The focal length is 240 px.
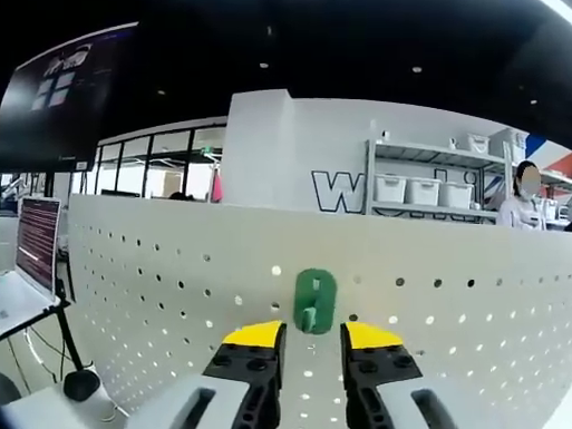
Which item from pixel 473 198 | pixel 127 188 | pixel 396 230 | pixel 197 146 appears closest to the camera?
pixel 396 230

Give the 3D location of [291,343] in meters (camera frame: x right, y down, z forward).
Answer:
(0.002, 0.087, 0.142)

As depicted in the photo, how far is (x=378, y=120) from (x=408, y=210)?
121.8 centimetres

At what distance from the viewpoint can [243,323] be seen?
0.150 meters

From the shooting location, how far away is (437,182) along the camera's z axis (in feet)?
5.897

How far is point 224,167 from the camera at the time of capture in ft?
8.963

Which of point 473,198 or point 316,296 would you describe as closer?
point 316,296

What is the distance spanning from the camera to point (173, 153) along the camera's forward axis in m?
3.774

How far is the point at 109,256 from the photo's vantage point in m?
0.191

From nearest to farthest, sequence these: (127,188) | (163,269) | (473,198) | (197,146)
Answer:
1. (163,269)
2. (473,198)
3. (197,146)
4. (127,188)

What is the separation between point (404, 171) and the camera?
2.404m

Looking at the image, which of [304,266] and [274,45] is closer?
[304,266]

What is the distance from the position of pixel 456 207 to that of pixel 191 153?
380.6 cm

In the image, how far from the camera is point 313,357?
0.452 feet

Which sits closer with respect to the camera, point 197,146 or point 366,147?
point 366,147

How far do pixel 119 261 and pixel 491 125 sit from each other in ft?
11.859

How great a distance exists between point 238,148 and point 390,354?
9.284 feet

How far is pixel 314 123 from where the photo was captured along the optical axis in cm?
265.9

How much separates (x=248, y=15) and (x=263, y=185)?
1.812m

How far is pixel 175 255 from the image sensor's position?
0.539 ft

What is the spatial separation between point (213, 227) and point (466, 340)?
194 mm

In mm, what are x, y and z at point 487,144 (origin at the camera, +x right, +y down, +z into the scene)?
(2088, -748, 1719)

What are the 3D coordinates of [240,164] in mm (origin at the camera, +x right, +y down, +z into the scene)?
(-540, -583, 2692)
